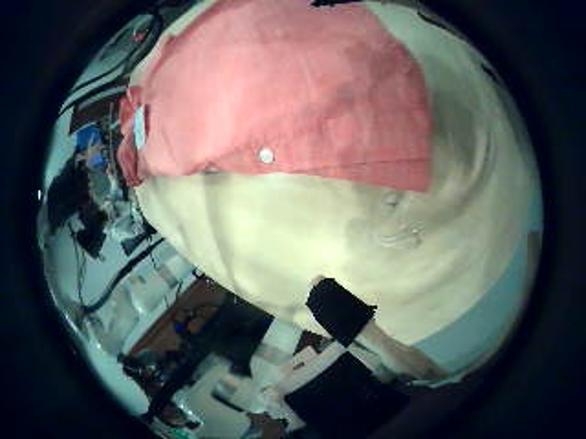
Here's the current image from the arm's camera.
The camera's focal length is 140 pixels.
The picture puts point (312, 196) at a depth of 12.8 cm.
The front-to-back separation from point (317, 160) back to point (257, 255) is 10.0 cm.
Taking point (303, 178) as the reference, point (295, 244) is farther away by 4.2 cm.
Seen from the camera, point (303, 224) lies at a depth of 14.7 cm.
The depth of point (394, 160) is 8.2 cm.
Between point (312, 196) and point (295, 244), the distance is 6.5 cm.
